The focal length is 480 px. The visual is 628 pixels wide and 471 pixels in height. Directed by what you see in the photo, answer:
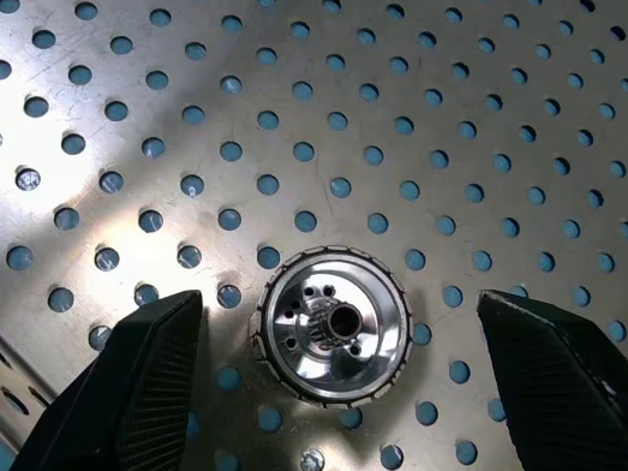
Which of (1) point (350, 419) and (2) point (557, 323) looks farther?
(1) point (350, 419)

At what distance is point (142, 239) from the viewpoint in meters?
0.126

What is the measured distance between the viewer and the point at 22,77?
131 millimetres

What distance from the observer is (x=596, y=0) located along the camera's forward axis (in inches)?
7.69

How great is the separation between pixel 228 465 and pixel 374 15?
0.150 metres

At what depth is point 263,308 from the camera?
0.121 m

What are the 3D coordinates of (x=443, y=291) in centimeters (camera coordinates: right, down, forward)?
(3.9, 1.7, 14.4)

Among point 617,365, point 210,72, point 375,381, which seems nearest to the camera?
point 617,365

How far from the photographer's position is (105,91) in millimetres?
136

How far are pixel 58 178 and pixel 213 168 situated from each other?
4.2 cm

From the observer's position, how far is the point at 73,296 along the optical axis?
11.7cm

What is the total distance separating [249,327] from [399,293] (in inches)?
1.60

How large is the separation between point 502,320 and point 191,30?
0.123 metres

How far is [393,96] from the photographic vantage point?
160 mm

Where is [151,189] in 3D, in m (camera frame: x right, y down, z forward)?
(-0.046, -0.013, 0.131)

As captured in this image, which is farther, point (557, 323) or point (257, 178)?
point (257, 178)

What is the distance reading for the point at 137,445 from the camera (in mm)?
63

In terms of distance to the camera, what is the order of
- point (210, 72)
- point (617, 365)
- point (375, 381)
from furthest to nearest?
point (210, 72)
point (375, 381)
point (617, 365)

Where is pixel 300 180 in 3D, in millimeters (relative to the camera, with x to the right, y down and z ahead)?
(-4, -16, 143)

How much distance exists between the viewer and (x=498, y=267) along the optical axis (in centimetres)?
15.2

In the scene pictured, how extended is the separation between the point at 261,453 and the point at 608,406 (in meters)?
0.082

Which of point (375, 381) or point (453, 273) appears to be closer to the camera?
point (375, 381)

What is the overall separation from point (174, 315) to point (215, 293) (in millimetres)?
41
